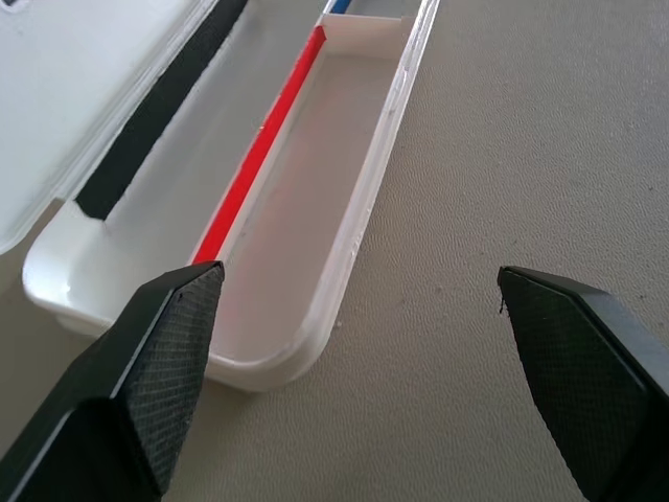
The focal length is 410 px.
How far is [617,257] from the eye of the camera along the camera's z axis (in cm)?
12.1

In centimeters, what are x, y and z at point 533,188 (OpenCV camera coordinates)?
(6.6, -2.1, 13.7)

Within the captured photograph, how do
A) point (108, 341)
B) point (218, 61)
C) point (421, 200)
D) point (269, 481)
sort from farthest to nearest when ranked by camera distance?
point (218, 61), point (421, 200), point (269, 481), point (108, 341)

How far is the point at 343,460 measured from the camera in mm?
107

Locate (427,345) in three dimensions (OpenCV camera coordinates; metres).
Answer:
(0.026, 0.026, 0.117)

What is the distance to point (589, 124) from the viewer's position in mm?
147

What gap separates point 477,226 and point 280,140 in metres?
0.084

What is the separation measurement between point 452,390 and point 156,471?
7.6 centimetres

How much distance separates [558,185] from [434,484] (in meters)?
0.100

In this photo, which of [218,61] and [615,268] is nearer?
[615,268]

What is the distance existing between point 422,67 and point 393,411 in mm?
137

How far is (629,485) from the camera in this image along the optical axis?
0.061 meters

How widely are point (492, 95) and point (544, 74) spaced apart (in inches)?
0.92

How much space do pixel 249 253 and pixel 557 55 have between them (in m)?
0.147

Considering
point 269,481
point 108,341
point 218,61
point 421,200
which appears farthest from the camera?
point 218,61

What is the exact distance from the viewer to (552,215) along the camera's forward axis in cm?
13.1

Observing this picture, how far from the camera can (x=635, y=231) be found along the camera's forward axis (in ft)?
0.405

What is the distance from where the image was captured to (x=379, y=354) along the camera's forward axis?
118 mm

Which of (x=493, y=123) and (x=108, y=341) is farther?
(x=493, y=123)

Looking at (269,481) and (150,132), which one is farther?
(150,132)

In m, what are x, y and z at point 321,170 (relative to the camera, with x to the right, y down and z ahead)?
(-0.005, -0.031, 0.158)

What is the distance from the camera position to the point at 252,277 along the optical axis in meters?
0.140

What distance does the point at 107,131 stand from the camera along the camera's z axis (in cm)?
17.6
